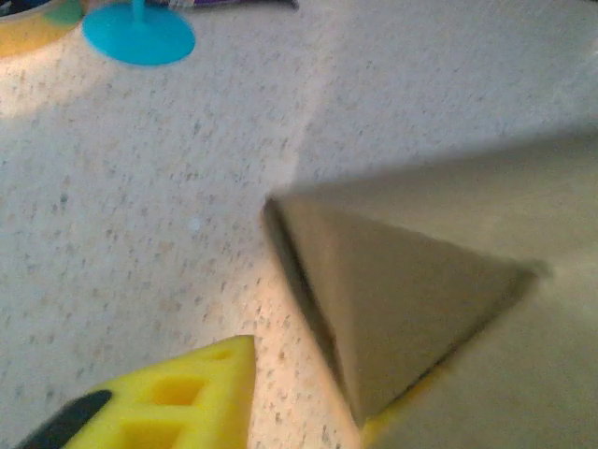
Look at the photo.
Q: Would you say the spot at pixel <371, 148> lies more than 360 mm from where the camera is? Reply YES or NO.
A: NO
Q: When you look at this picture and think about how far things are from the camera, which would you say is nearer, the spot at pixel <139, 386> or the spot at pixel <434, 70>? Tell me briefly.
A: The spot at pixel <139, 386> is the nearer one.
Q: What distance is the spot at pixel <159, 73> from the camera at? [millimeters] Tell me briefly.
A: Roughly 242 mm.
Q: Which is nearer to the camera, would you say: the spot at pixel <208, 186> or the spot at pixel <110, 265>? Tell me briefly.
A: The spot at pixel <110, 265>, it seems.
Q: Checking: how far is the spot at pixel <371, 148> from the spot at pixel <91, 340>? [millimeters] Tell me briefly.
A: It comes to 200 mm.
